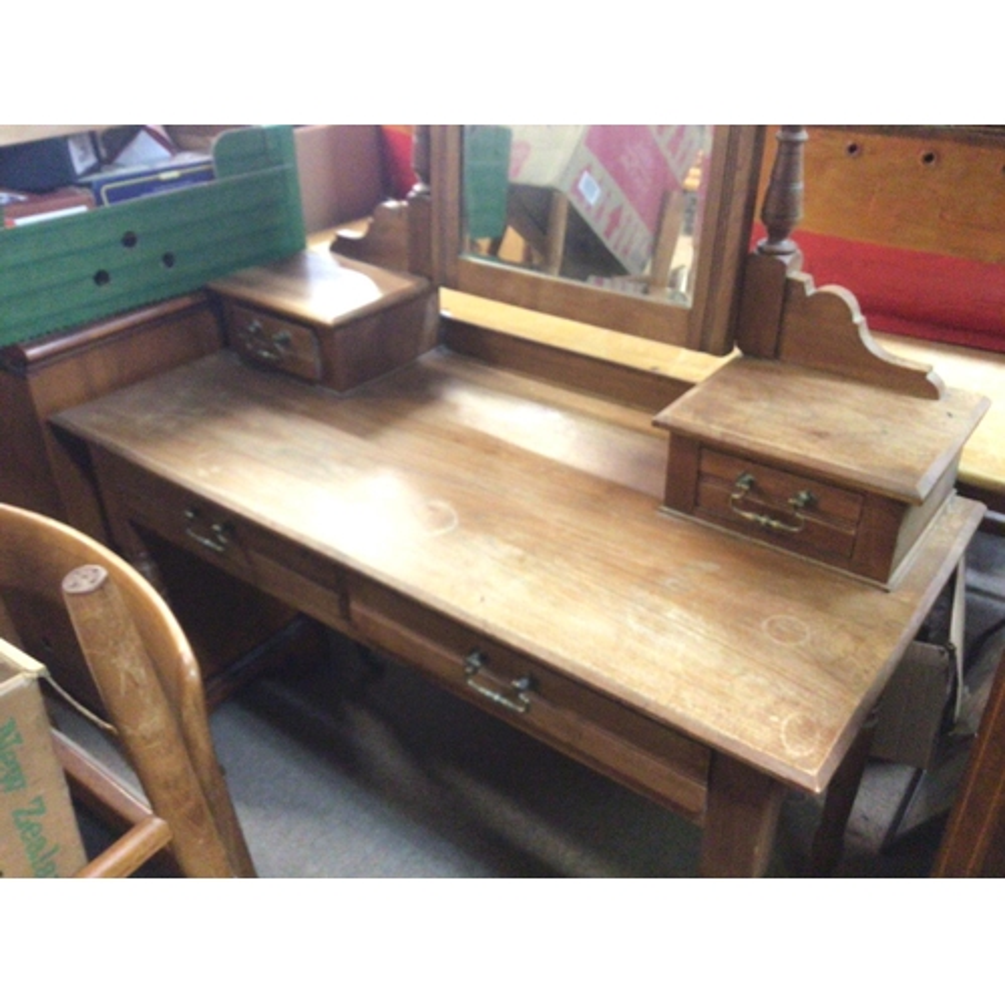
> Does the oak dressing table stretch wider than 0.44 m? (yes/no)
yes
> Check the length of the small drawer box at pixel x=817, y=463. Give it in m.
0.30 m
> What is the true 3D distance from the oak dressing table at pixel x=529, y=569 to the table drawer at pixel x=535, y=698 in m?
0.13 m
